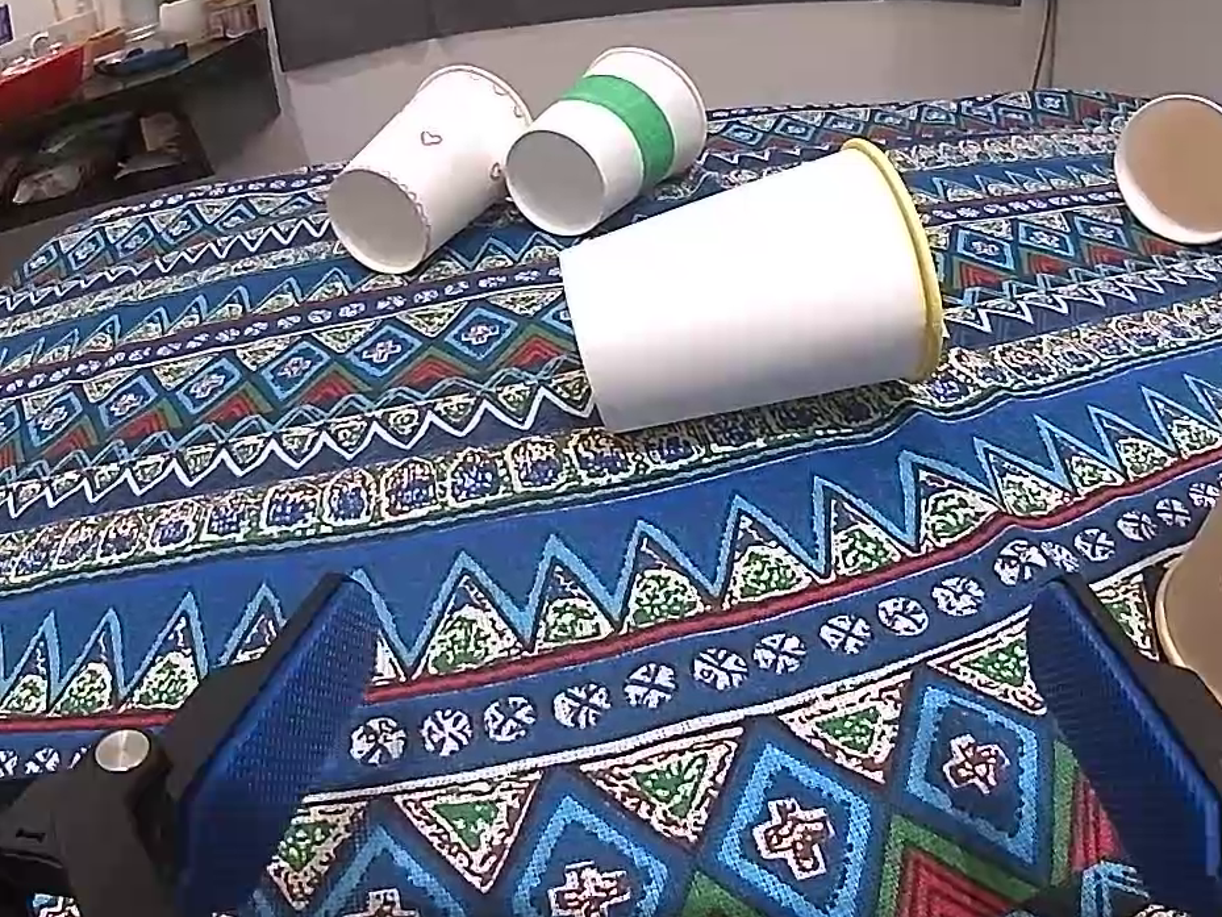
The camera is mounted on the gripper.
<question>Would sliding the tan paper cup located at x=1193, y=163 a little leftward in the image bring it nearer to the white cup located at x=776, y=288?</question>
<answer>yes</answer>
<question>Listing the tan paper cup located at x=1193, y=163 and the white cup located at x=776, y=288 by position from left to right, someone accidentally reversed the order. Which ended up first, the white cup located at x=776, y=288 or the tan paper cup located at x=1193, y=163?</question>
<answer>the tan paper cup</answer>
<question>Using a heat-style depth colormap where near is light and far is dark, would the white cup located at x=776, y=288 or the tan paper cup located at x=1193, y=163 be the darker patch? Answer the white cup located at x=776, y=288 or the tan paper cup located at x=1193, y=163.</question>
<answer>the tan paper cup</answer>
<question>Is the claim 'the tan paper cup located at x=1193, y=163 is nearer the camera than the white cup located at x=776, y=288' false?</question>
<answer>yes</answer>
